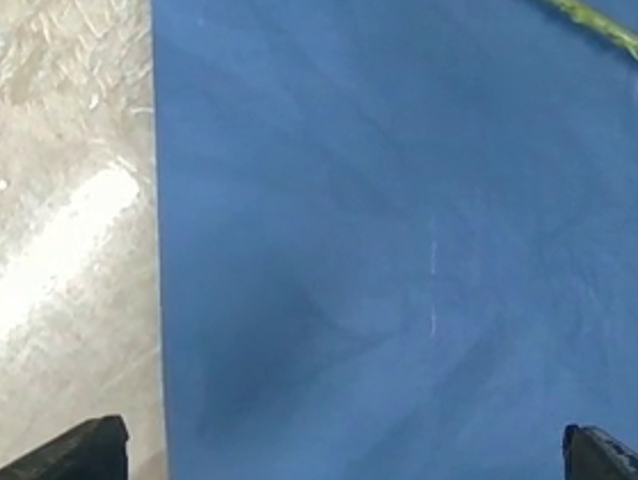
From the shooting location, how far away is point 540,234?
0.268 m

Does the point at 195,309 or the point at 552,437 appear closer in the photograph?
the point at 195,309

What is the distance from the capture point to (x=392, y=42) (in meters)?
0.258

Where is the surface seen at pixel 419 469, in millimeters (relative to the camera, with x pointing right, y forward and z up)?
(31, 267, -70)

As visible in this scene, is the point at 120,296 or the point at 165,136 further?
the point at 120,296

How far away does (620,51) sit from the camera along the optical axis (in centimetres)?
26.4

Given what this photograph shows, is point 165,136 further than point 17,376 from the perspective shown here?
No

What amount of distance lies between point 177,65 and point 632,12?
134 mm

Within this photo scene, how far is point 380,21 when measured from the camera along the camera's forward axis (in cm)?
25.8

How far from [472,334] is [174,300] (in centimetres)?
8.9

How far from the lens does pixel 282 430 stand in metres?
0.259

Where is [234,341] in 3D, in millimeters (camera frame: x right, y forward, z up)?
(-24, 254, -29)

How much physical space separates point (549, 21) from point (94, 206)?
0.144m

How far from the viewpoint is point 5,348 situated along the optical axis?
271 mm

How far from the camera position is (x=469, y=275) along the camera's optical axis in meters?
0.269

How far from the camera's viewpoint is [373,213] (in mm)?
262

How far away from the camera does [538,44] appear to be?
0.263 metres

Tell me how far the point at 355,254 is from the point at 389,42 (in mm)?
62

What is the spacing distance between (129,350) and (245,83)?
0.288ft

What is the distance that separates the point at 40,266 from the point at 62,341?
0.077ft

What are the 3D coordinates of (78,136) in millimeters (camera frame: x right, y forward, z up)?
(-69, 265, 30)
